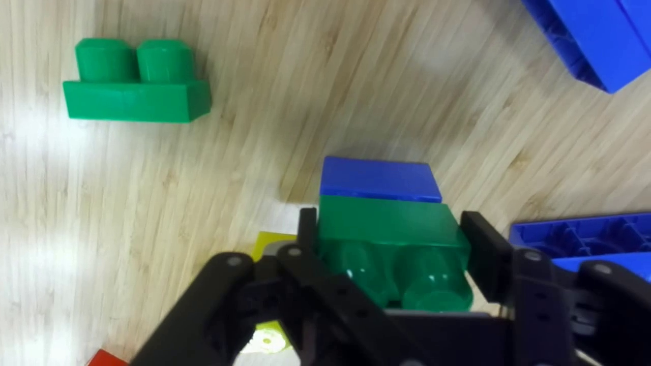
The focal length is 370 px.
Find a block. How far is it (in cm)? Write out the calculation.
Pixel: (396, 181)
Opposite edges: (322, 175), (436, 183)
Size in the image = sqrt((436 - 322)**2 + (183 - 175)**2) = 114 px
True size ~ 6.1 cm
Depth = focal length * true size / size in the image = 370 * 6.1 / 114 = 19.8 cm
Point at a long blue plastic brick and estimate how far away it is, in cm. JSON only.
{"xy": [604, 238], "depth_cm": 23.2}
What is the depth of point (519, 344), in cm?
7.7
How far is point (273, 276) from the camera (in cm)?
11.6
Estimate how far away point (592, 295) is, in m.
0.112
